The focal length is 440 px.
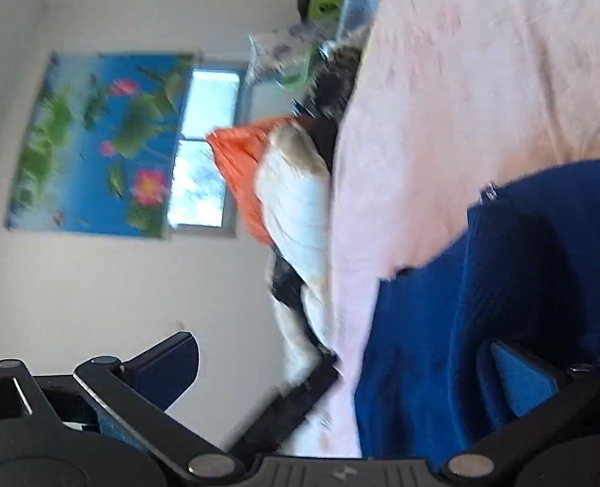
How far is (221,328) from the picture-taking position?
2323mm

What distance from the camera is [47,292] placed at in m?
2.279

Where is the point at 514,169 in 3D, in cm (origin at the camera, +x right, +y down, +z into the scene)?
(10.3, -3.5, 19.3)

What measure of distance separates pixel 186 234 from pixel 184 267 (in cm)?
18.5

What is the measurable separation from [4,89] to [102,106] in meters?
0.824

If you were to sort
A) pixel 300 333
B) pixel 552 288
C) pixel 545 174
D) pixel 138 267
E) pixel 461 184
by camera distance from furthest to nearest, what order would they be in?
pixel 138 267, pixel 300 333, pixel 461 184, pixel 545 174, pixel 552 288

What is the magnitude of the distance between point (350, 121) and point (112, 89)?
2.388 m

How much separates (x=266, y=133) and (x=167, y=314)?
4.879 ft

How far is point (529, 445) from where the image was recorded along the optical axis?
0.059 metres

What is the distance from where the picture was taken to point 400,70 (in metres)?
0.416

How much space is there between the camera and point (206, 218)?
2457 millimetres

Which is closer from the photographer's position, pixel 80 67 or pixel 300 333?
pixel 300 333

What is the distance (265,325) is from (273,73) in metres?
1.345

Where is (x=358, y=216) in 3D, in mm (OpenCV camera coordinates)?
(79, -37, 599)

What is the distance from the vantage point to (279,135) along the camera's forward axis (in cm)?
95.3

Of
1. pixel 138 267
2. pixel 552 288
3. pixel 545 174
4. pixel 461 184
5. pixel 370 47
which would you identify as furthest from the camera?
pixel 138 267

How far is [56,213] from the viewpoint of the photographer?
2.370m

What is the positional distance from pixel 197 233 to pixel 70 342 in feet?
3.218

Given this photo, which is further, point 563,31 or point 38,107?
point 38,107

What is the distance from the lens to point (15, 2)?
223.6 cm

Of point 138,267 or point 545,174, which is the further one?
point 138,267

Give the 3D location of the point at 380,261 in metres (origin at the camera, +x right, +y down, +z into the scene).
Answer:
(0.084, 0.020, 0.463)

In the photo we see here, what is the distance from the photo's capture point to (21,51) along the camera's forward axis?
249.0 centimetres
